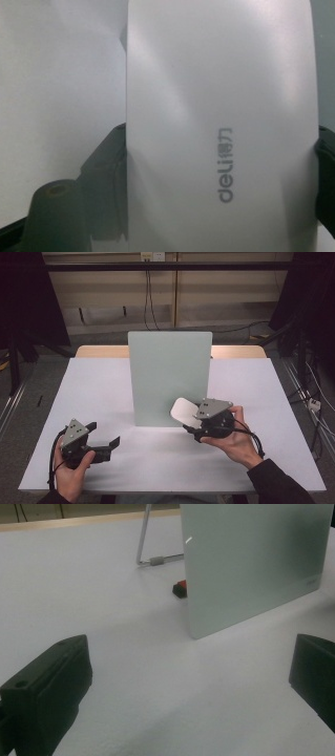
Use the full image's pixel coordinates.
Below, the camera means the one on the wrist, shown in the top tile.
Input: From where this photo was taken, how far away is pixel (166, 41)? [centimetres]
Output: Looks like 8.5 centimetres.
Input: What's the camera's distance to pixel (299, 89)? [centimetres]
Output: Close to 7.9 centimetres.
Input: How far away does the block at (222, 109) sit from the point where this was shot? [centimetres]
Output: Estimated at 8.1 centimetres.
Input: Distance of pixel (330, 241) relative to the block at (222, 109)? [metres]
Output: Just about 0.178 metres.
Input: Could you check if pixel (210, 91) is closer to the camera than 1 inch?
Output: nope
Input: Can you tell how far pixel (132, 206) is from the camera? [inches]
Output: The depth is 3.3 inches.
